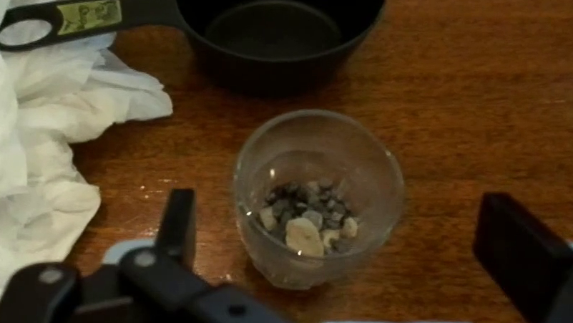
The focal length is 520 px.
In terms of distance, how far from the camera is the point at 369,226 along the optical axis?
0.578ft

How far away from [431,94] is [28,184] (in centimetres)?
18.3

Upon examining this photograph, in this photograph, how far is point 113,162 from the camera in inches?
8.67

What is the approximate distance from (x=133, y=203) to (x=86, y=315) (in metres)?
0.110

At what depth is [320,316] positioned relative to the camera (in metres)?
0.202

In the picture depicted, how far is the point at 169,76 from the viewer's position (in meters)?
0.245

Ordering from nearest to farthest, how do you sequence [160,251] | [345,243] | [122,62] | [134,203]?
[160,251] → [345,243] → [134,203] → [122,62]

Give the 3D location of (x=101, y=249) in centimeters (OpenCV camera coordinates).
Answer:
(-7.3, 3.5, 20.1)

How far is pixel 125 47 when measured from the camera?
0.820 feet

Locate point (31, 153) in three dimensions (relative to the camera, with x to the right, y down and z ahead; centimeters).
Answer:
(-9.5, -0.3, 18.7)

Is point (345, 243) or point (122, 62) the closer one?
point (345, 243)

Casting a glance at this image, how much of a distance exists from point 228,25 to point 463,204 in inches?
5.44

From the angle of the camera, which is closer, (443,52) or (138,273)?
(138,273)

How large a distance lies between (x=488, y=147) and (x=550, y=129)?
1.30 inches

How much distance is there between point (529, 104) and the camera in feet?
0.860

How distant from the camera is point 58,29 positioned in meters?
0.207

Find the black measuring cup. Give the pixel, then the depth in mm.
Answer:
(276, 31), 262 mm

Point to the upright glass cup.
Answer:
(319, 198)

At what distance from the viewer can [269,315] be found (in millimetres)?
91
